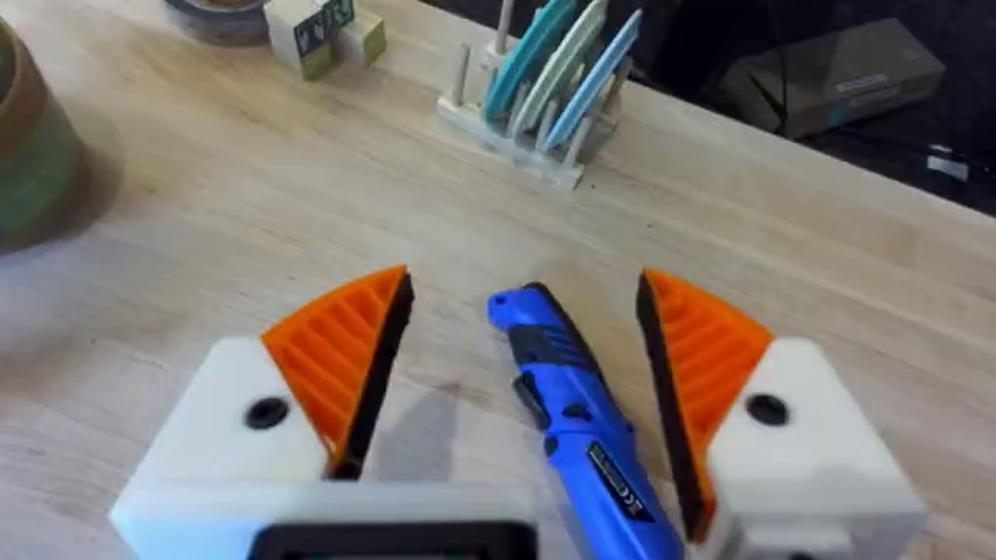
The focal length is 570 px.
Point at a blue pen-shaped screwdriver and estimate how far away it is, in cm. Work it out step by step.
Pixel: (562, 389)
Endpoints: (546, 446), (620, 411)
Apparent span = √((620 − 546)² + (446 − 411)²) = 82 px
Physical span ≈ 4.9 cm
Depth = focal length × physical span / apparent span = 570 × 4.9 / 82 = 34.1 cm
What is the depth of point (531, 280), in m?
0.41
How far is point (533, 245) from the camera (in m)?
0.42
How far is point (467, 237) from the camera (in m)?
0.42
